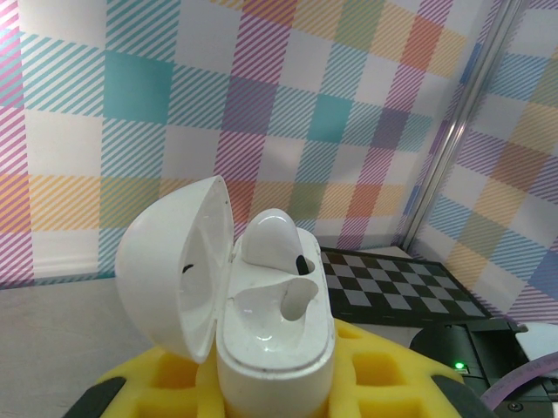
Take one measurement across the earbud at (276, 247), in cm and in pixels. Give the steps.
True span ≈ 1.3 cm
Edges: (272, 267), (286, 213)
Apparent span = sqrt((286 - 272)^2 + (267 - 213)^2) = 56 px
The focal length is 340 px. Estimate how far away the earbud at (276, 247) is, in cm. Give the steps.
Depth = focal length * true span / apparent span = 340 * 1.3 / 56 = 7.9 cm
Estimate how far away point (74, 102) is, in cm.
44.4
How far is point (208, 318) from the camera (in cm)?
6.5
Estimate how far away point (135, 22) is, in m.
0.438
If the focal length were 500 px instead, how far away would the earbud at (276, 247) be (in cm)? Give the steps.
Depth = focal length * true span / apparent span = 500 * 1.3 / 56 = 11.6 cm
